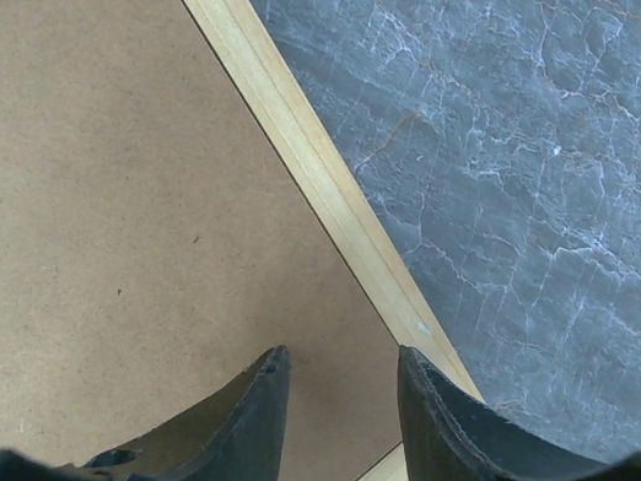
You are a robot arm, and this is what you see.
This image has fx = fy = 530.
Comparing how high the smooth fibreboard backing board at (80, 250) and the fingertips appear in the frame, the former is higher.
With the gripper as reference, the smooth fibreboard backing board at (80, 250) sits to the left.
